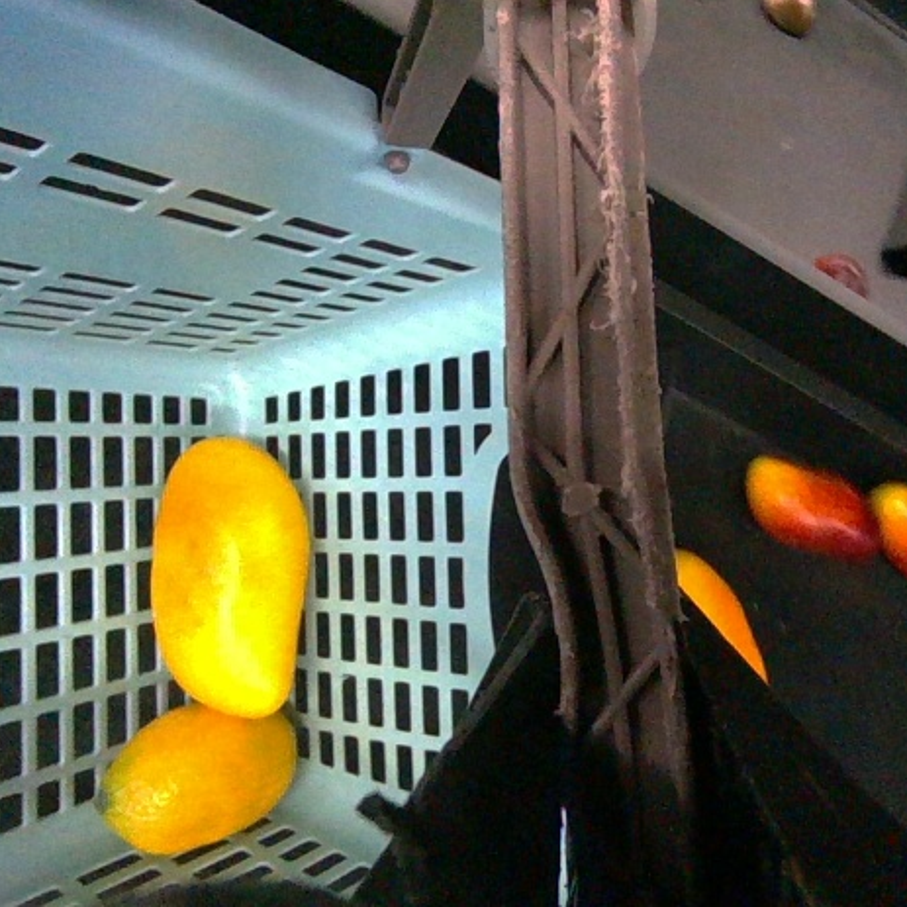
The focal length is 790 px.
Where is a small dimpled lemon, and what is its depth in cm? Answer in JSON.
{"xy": [198, 774], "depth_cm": 30.2}
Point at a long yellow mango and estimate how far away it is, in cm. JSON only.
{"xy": [230, 576], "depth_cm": 30.1}
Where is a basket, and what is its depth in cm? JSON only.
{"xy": [81, 183], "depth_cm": 18.2}
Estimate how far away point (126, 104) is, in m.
0.160
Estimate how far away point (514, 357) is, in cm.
7.9
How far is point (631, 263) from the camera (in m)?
0.082
